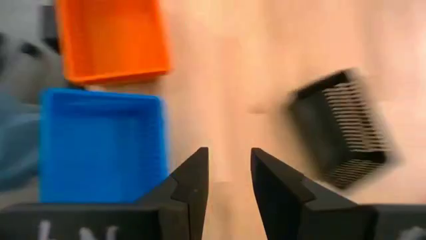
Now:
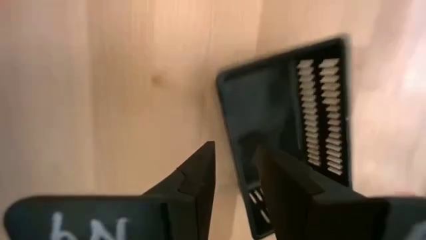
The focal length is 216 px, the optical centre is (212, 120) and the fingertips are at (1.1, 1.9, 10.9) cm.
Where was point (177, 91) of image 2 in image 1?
[264, 109]
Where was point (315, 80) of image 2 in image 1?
[338, 97]
